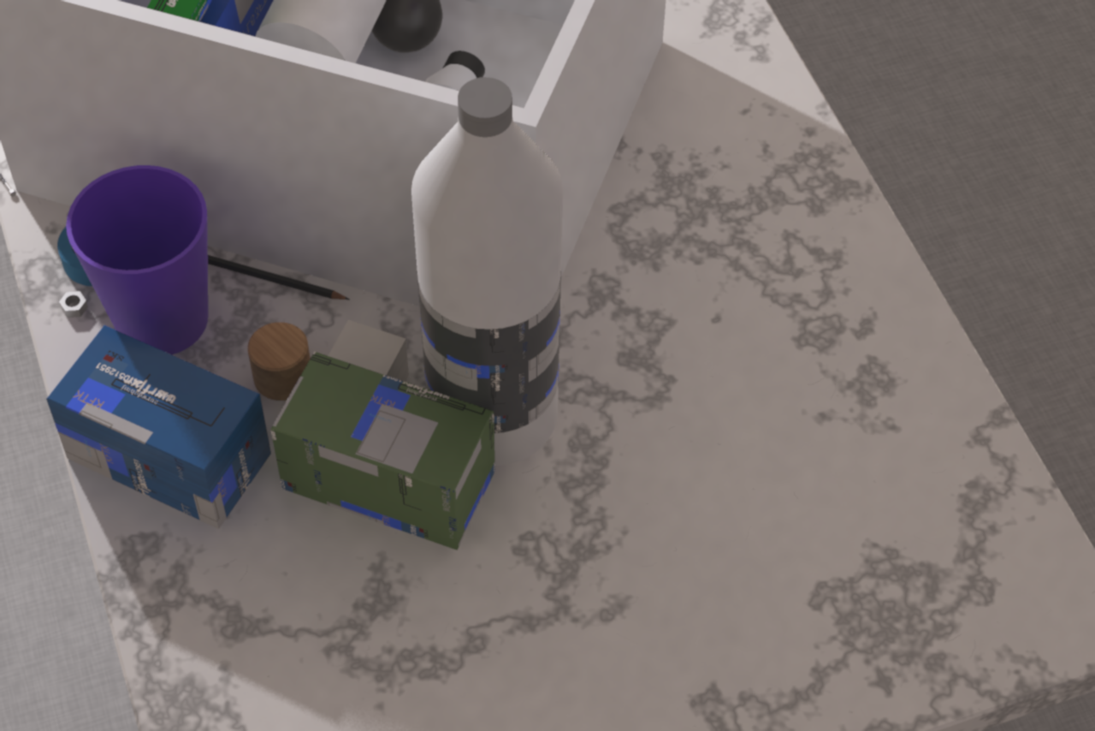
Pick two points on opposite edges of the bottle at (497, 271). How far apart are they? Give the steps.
True size ≈ 8.5 cm
Edges: (417, 271), (560, 271)
Size in the image = 560 - 417 = 143 px
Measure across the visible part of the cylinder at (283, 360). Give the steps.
True size ≈ 3.9 cm
Edges: (251, 366), (309, 356)
Size in the image = √((309 - 251)² + (366 - 356)²) = 59 px
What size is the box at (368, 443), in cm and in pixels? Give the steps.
True size ≈ 14.2 cm
Edges: (281, 412), (487, 485)
Size in the image = √((487 - 281)² + (485 - 412)²) = 219 px
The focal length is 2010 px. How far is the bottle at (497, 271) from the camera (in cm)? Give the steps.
Depth = focal length × true size / size in the image = 2010 × 8.5 / 143 = 119.5 cm
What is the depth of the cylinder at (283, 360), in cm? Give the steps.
Depth = focal length × true size / size in the image = 2010 × 3.9 / 59 = 132.9 cm
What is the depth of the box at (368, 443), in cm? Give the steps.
Depth = focal length × true size / size in the image = 2010 × 14.2 / 219 = 130.3 cm
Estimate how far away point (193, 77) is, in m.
1.283
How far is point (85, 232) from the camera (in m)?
1.330
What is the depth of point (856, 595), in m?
1.277
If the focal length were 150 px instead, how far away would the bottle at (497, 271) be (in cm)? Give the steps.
Depth = focal length × true size / size in the image = 150 × 8.5 / 143 = 8.9 cm
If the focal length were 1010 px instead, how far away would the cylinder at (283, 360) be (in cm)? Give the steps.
Depth = focal length × true size / size in the image = 1010 × 3.9 / 59 = 66.8 cm
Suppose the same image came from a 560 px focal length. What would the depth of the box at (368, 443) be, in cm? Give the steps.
Depth = focal length × true size / size in the image = 560 × 14.2 / 219 = 36.3 cm
